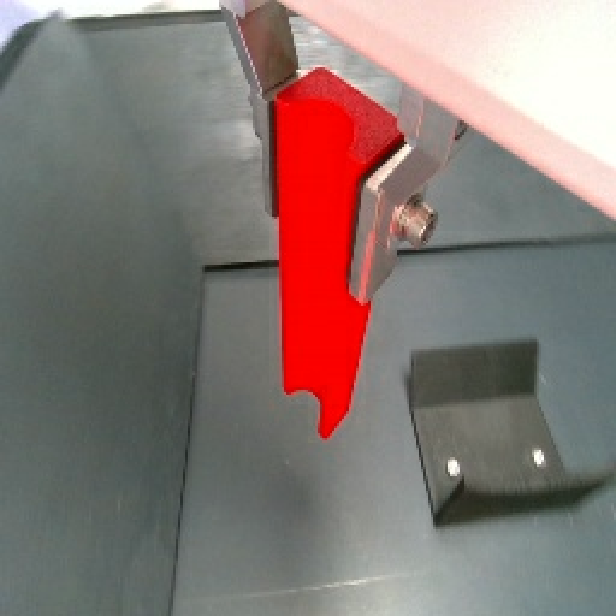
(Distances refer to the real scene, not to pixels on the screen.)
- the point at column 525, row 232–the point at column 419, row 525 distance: 29.2 cm.
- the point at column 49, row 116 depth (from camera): 33.2 cm.
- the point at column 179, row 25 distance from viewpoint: 39.9 cm.
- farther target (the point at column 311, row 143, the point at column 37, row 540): The point at column 37, row 540.
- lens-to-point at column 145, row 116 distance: 40.7 cm.
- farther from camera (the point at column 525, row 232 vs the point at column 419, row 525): The point at column 525, row 232.
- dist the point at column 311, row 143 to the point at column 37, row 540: 24.0 cm.
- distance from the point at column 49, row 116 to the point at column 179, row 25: 15.2 cm.
